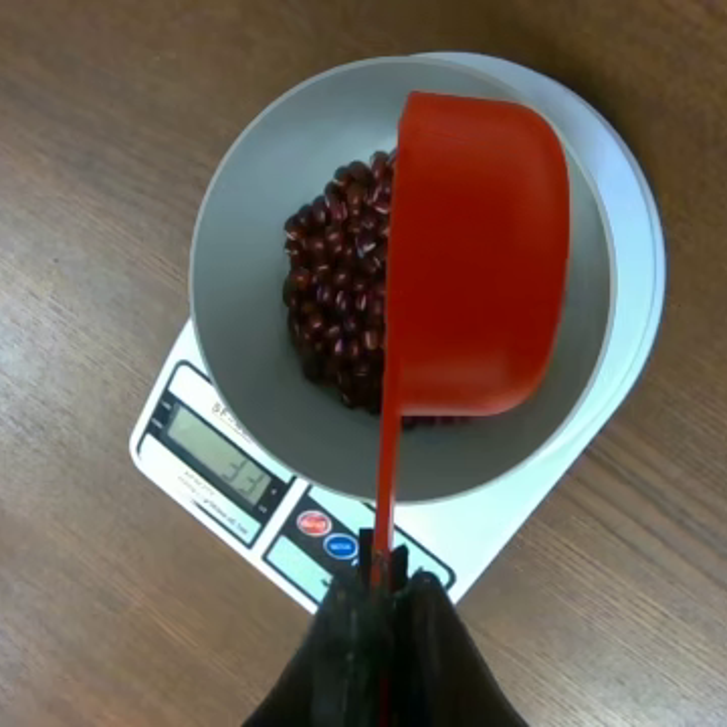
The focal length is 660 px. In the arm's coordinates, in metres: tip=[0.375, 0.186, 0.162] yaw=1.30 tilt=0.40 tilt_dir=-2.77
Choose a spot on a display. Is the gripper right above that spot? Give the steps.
Display: pixel (223, 457)
Going straight down, the gripper lands at: (482, 451)
Offset right in the image ≈ -0.116 m
Offset up in the image ≈ -0.024 m
Image right, in the arm's axes = (cos(yaw), sin(yaw)) = (cos(1.30), sin(1.30)) = (0.267, 0.964)
Image up, in the arm's axes = (-sin(yaw), cos(yaw)) = (-0.964, 0.267)
Move = offset right × image right + offset up × image up = -0.116 × (0.267, 0.964) + (-0.024) × (-0.964, 0.267) = (-0.008, -0.118) m
New position = tip + move = (0.375, 0.186) + (-0.008, -0.118) = (0.367, 0.068) m
Length of the move = √((-0.008)² + (-0.118)²) = 0.118 m
Lined up (within 0.02 m)? 0.118 ≥ 0.02, so no
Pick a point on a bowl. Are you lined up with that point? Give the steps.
Bowl: pixel (330, 122)
Going straight down, the gripper lands at: (482, 451)
Offset right in the image ≈ -0.046 m
Offset up in the image ≈ 0.094 m
Image right, in the arm's axes = (cos(yaw), sin(yaw)) = (cos(1.30), sin(1.30)) = (0.267, 0.964)
Image up, in the arm's axes = (-sin(yaw), cos(yaw)) = (-0.964, 0.267)
Move = offset right × image right + offset up × image up = -0.046 × (0.267, 0.964) + 0.094 × (-0.964, 0.267) = (-0.103, -0.019) m
New position = tip + move = (0.375, 0.186) + (-0.103, -0.019) = (0.272, 0.167) m
Length of the move = √((-0.103)² + (-0.019)²) = 0.105 m
Lined up (within 0.02 m)? 0.105 ≥ 0.02, so no
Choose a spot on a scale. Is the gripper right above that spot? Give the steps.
Scale: pixel (285, 522)
Going straight down, the gripper lands at: (482, 451)
Offset right in the image ≈ -0.088 m
Offset up in the image ≈ -0.049 m
Image right, in the arm's axes = (cos(yaw), sin(yaw)) = (cos(1.30), sin(1.30)) = (0.267, 0.964)
Image up, in the arm's axes = (-sin(yaw), cos(yaw)) = (-0.964, 0.267)
Move = offset right × image right + offset up × image up = -0.088 × (0.267, 0.964) + (-0.049) × (-0.964, 0.267) = (0.024, -0.098) m
New position = tip + move = (0.375, 0.186) + (0.024, -0.098) = (0.399, 0.088) m
Length of the move = √(0.024² + (-0.098)²) = 0.101 m
Lined up (within 0.02 m)? 0.101 ≥ 0.02, so no
